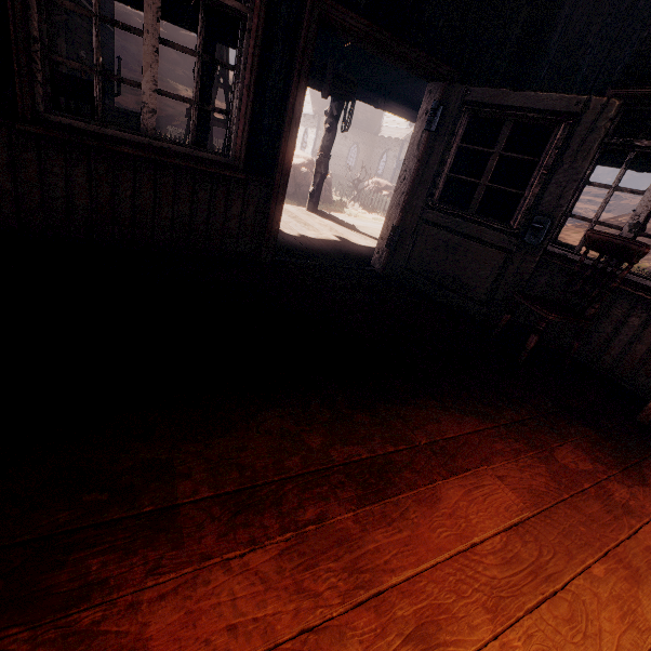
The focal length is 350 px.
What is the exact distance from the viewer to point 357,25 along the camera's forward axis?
3.00m

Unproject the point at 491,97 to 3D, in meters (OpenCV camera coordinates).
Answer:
(1.64, -2.26, 3.38)

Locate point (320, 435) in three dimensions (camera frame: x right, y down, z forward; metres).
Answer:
(-0.02, 0.53, 1.67)

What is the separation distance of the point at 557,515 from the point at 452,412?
2.27 ft

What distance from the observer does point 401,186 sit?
4232mm

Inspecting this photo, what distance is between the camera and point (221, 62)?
2.80m

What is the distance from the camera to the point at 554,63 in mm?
3764

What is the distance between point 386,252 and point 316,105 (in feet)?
95.0

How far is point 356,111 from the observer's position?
99.2 feet

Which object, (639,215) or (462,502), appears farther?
(639,215)

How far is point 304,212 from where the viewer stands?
740cm

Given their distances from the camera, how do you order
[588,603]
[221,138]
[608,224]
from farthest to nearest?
[221,138], [608,224], [588,603]

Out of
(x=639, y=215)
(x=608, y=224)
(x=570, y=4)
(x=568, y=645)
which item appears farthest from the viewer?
(x=570, y=4)

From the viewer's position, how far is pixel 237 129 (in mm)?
3031

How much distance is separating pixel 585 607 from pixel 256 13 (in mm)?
4006

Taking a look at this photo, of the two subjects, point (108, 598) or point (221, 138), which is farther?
point (221, 138)

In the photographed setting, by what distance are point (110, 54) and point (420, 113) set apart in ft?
71.6

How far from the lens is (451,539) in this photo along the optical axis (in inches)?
52.6

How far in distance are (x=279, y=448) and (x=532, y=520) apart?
117cm

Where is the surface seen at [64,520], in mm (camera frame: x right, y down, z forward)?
(-800, 597, 1079)

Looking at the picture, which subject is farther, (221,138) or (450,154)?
(221,138)

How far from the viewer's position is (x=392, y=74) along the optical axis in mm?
6415

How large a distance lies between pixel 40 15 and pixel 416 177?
3447mm
